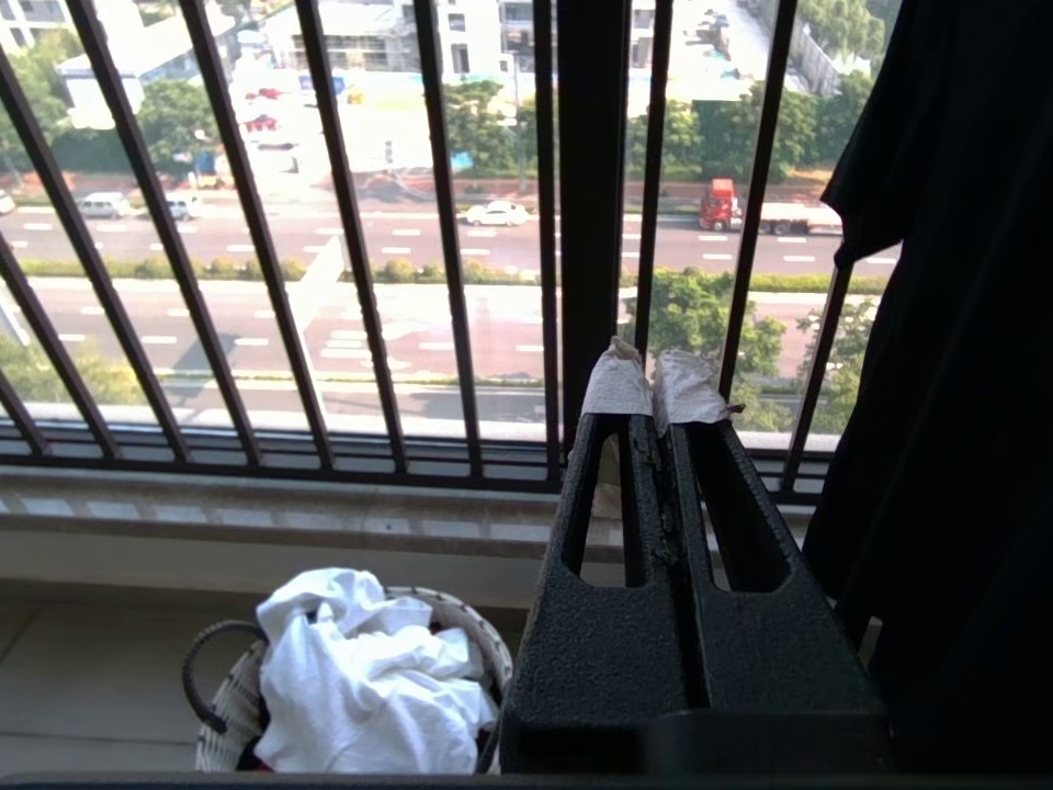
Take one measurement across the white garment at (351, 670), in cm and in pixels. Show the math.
Real size ≈ 28.0 cm
Edge pixels: (261, 669), (483, 672)
Apparent size = √((483 − 261)² + (672 − 669)²) = 222 px
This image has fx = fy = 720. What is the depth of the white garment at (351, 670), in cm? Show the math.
Distance = focal length × real size / apparent size = 720 × 28.0 / 222 = 90.8 cm
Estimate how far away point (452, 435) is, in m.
1.248
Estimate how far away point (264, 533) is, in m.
1.206
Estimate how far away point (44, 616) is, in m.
1.370
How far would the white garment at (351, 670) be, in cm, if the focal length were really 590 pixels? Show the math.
Distance = focal length × real size / apparent size = 590 × 28.0 / 222 = 74.4 cm
